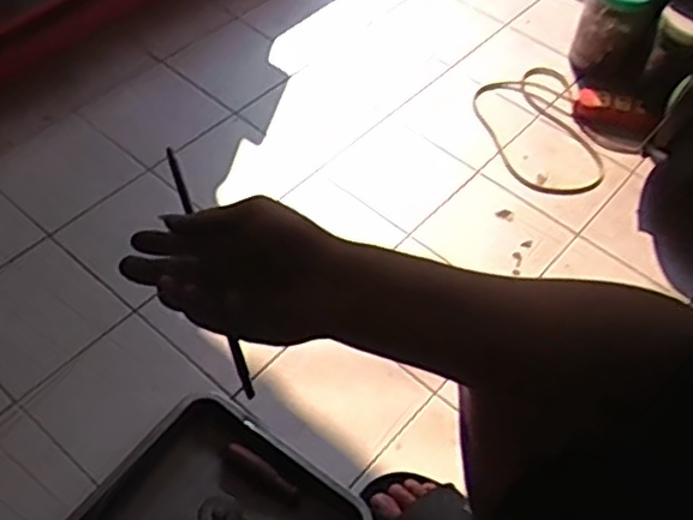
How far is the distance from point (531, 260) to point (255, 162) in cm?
48.5

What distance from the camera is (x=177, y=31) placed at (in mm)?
1426

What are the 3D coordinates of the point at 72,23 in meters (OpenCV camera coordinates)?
(-0.495, -0.428, 1.378)

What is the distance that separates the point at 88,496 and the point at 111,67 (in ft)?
2.523

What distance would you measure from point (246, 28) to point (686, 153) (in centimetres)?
81.7

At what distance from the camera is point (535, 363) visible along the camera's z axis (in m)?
0.488

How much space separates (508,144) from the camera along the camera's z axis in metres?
1.330

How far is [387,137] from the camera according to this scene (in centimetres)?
130.2

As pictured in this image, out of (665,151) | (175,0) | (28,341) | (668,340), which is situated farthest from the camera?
(175,0)

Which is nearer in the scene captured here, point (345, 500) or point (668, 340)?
point (668, 340)

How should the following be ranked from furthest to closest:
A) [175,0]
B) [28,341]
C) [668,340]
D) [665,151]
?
[175,0] → [665,151] → [28,341] → [668,340]

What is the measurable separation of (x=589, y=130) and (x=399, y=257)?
1.042m

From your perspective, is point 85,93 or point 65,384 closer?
point 65,384

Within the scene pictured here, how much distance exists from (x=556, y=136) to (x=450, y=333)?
977 mm

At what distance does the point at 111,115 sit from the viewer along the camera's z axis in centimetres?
124.8

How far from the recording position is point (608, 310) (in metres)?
0.482

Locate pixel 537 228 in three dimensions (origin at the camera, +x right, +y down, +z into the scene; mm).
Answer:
(311, -51, 1259)

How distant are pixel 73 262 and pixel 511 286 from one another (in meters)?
0.803

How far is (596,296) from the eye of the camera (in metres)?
0.487

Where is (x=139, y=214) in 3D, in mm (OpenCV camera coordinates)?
(-294, -65, 1086)

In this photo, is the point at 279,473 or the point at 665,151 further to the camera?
the point at 665,151

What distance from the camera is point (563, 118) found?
1403 millimetres

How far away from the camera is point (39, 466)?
94.2 centimetres
